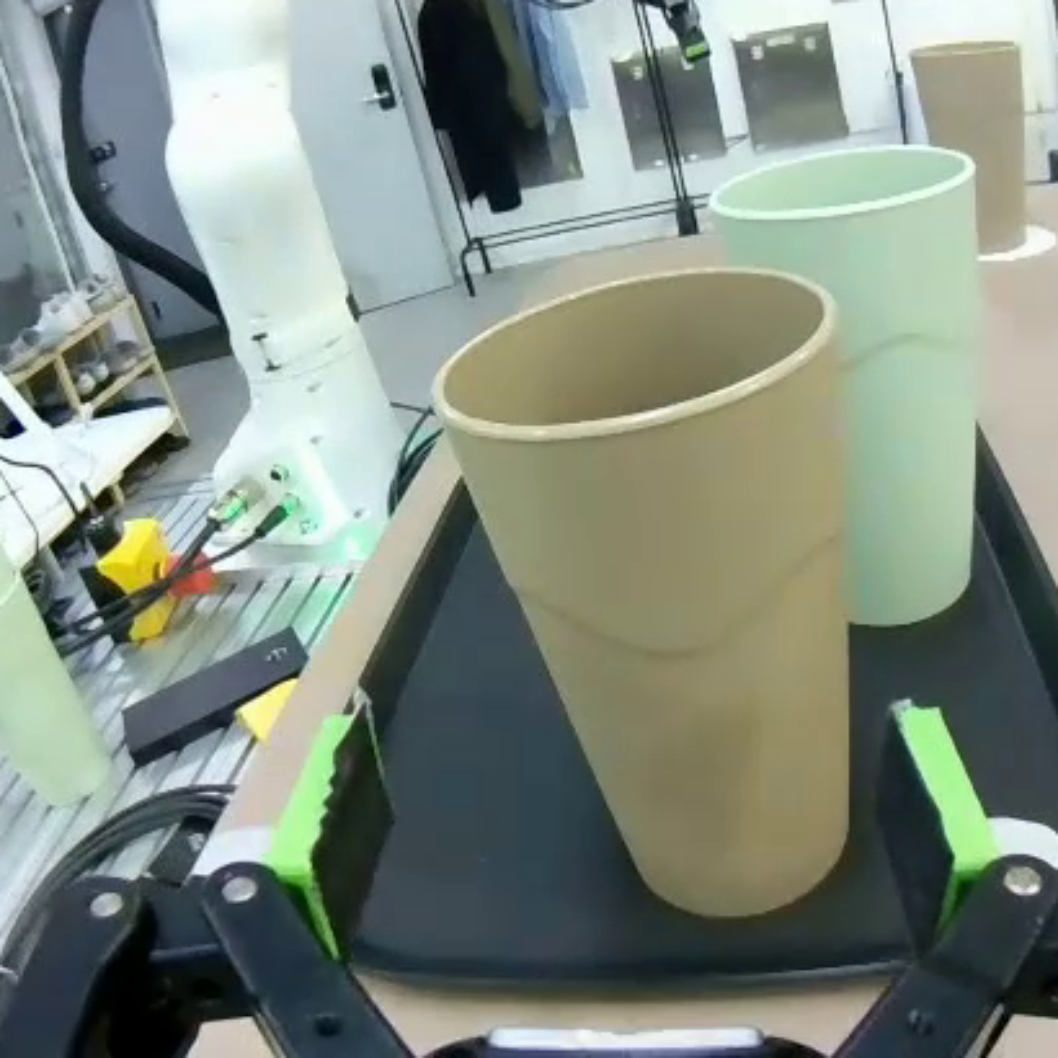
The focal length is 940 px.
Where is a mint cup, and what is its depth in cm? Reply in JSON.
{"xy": [873, 220], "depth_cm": 24.9}
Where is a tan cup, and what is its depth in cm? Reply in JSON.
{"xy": [643, 427], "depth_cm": 15.8}
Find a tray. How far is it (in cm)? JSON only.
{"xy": [507, 883], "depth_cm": 26.2}
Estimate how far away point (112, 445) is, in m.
1.001
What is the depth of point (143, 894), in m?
0.086
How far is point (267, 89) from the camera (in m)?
0.670
